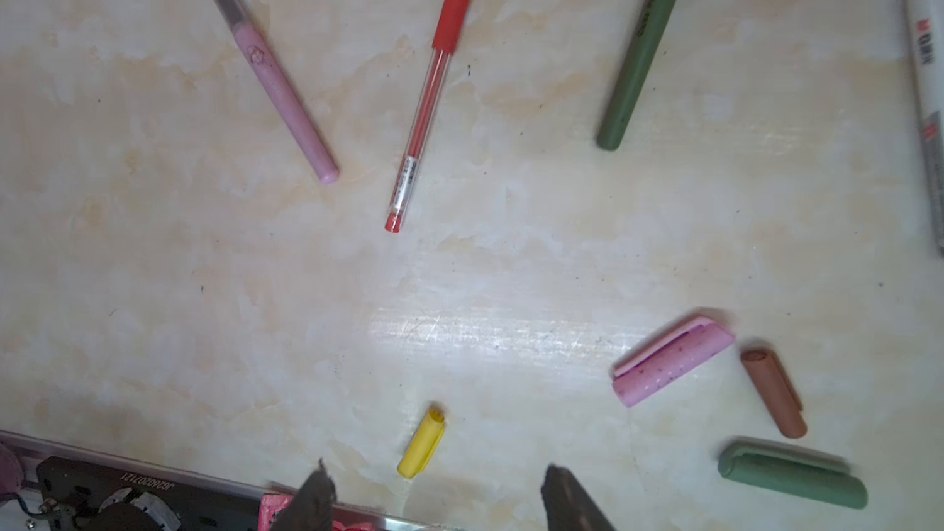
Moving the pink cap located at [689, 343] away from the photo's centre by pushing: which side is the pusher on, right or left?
left
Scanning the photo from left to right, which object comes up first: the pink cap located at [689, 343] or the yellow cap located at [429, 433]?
the yellow cap
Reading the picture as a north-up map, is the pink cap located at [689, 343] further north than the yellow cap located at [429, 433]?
yes
